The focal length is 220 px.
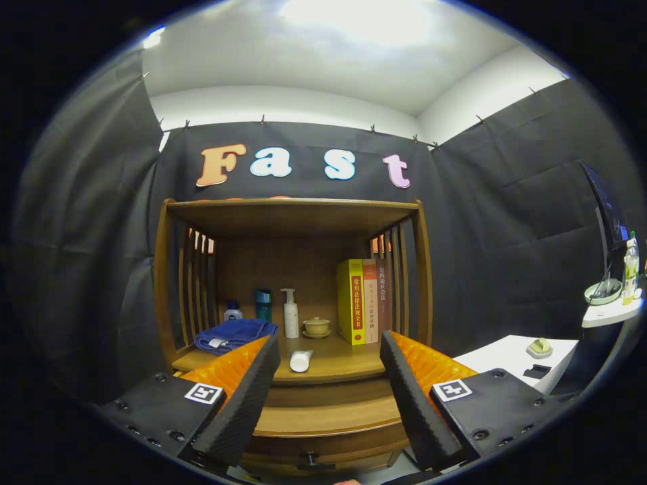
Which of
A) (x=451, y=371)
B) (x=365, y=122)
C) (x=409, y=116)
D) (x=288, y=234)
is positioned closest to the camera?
(x=451, y=371)

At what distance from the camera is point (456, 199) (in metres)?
1.453

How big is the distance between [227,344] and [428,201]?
1.578 m

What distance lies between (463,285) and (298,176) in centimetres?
135.3

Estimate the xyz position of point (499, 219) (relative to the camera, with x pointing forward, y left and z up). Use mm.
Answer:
(1087, -1125, 183)

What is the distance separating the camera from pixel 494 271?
3.490 ft

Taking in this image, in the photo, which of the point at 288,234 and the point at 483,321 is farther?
the point at 483,321

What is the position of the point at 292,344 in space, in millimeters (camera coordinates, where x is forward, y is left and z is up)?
(582, 95, -343)

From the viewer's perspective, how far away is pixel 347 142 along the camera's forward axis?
4.894 feet

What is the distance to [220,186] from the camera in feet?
3.758

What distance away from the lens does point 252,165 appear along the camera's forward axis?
4.044ft

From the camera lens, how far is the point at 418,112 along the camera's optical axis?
2242 mm

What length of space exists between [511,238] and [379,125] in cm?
171.5

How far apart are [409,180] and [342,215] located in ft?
4.007

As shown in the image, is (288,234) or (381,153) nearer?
(288,234)

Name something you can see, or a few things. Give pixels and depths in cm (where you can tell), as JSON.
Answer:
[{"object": "folded blue towel", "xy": [230, 335], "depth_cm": 47.1}, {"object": "white tube", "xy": [300, 361], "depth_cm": 38.1}, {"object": "white pump bottle", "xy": [290, 313], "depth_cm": 68.0}, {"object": "wooden cabinet", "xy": [298, 222], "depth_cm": 58.2}, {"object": "white table", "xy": [509, 357]}, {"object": "dark handle", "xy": [311, 462]}]

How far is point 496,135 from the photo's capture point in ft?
3.586

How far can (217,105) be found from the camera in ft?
5.005
